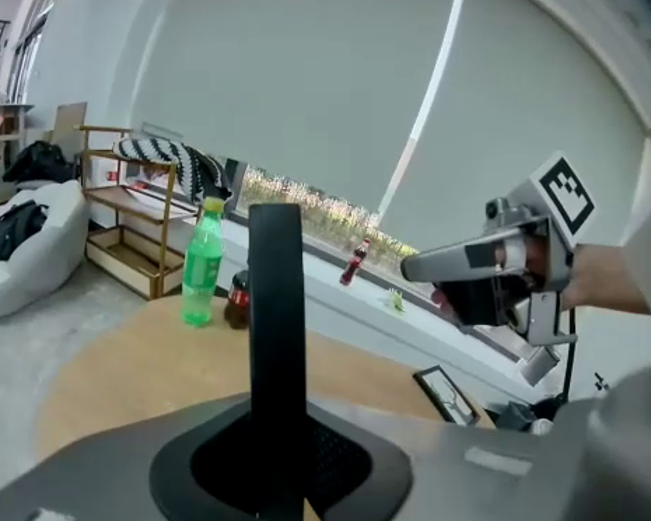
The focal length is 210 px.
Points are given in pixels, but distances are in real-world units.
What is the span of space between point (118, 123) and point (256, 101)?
3.474 ft

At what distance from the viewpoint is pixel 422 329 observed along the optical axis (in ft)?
3.317

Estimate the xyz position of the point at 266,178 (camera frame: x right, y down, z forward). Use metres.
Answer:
(-0.331, -0.494, 1.197)

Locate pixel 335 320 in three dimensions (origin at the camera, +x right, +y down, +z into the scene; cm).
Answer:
(5.5, 29.9, 105.0)

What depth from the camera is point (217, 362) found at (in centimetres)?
29.9

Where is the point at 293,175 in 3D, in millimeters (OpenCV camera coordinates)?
(-155, -444, 1072)

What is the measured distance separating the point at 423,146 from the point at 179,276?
1409 millimetres

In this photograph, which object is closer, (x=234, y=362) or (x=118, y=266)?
(x=234, y=362)

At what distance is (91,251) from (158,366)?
3.982ft

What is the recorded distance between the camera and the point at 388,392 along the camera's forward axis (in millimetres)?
422

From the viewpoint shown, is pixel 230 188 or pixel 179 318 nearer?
pixel 179 318

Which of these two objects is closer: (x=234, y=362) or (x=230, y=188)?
(x=234, y=362)

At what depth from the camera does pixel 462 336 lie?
1.213m

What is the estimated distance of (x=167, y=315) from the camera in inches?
12.90

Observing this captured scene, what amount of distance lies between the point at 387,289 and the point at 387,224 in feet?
1.311

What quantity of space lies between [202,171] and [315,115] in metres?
0.610

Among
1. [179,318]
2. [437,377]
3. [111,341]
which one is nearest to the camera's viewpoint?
[111,341]

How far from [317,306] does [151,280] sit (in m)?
0.823

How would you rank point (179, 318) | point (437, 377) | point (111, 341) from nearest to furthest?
point (111, 341), point (179, 318), point (437, 377)

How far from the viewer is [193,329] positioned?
1.091ft

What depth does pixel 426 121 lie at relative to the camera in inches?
36.84

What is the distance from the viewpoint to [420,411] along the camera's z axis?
15.97 inches

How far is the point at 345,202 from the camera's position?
1171 mm
